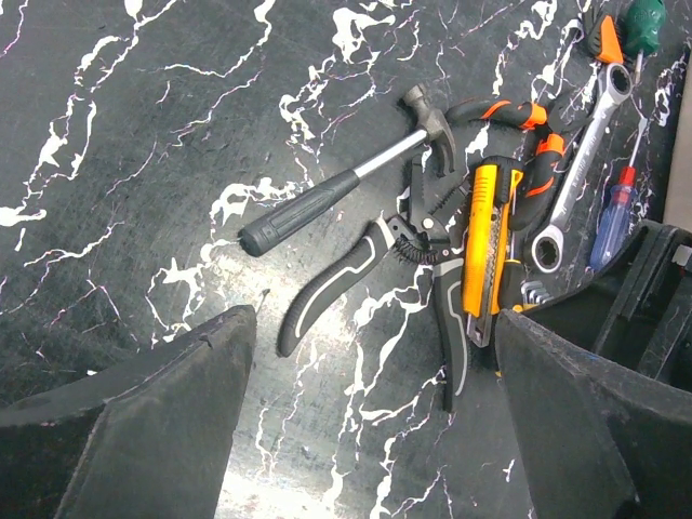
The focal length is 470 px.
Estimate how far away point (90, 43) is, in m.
0.248
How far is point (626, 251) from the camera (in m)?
0.231
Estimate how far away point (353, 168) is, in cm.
29.9
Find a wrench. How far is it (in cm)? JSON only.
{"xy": [613, 81], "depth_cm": 44.2}
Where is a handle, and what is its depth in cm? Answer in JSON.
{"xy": [349, 269], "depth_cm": 28.8}
